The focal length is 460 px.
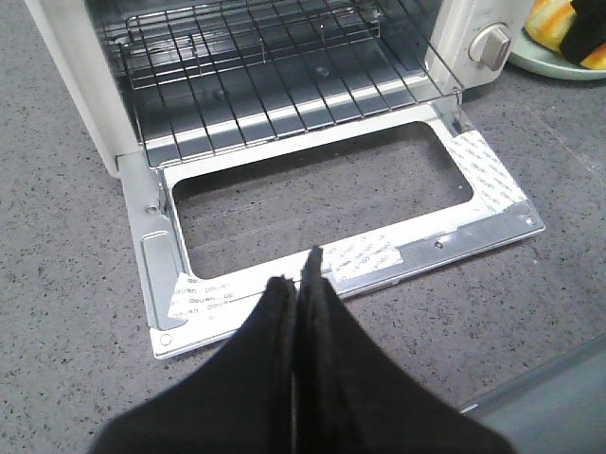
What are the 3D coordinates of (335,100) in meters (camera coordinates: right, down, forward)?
(0.028, -0.091, 0.403)

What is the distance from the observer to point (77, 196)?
390 millimetres

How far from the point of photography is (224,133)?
1.232ft

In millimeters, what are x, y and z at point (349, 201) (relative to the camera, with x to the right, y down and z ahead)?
(39, -4, 392)

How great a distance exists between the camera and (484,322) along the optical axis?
1.096 ft

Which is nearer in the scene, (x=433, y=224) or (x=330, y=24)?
(x=433, y=224)

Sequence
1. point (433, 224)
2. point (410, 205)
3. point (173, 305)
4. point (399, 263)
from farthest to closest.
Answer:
point (410, 205) > point (433, 224) > point (399, 263) > point (173, 305)

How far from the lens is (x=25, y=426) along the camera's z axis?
0.943 feet

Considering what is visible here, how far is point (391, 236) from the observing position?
33.4 centimetres

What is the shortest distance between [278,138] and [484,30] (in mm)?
188

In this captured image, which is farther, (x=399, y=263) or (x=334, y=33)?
(x=334, y=33)

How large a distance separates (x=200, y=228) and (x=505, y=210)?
235mm

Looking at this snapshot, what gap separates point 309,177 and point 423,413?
1.139ft

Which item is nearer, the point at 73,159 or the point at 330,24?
the point at 73,159

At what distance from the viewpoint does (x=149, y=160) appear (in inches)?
14.12

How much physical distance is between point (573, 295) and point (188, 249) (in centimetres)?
29.2

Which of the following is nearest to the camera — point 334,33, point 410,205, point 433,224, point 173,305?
point 173,305

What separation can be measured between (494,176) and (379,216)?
0.094 meters

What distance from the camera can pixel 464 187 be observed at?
37.3cm

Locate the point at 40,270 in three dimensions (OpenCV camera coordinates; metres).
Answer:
(-0.197, 0.048, 0.349)

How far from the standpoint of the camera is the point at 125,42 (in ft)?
1.342

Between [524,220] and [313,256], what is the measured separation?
25.7cm

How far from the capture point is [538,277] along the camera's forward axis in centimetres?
35.5
